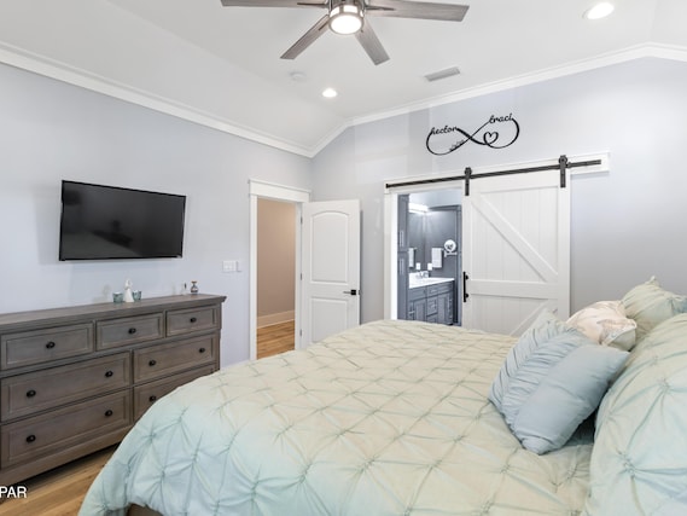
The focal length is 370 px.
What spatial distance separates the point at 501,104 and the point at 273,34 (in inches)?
89.8

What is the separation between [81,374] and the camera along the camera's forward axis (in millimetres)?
2270

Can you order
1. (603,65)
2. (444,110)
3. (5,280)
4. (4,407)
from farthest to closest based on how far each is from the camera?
(444,110)
(603,65)
(5,280)
(4,407)

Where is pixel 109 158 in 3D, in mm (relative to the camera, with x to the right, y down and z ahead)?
(-1891, -798, 2858)

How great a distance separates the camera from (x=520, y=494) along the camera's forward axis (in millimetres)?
930

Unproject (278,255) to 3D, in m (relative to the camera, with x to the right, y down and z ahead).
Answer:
(-1.28, -0.05, 7.06)

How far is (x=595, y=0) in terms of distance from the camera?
8.18ft

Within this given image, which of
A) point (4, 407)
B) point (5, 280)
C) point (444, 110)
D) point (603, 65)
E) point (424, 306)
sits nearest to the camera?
point (4, 407)

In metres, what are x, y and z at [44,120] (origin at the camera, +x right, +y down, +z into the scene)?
(-2.13, -0.98, 2.49)

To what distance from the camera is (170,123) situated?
3312 millimetres

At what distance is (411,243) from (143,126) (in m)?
4.87

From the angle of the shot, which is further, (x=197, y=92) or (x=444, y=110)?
(x=444, y=110)

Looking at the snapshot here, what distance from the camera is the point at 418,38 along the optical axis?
113 inches

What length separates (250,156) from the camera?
4100 millimetres

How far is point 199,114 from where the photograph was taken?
3.53 meters

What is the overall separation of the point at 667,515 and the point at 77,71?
12.2 feet

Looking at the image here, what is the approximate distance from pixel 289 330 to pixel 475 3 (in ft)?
17.3

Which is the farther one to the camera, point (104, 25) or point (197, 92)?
point (197, 92)

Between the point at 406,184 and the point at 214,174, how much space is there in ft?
6.85

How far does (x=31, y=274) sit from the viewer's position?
2.44 m

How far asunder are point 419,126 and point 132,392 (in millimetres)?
3731

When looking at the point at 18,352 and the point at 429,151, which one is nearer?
the point at 18,352

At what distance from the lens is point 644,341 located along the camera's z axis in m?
1.27
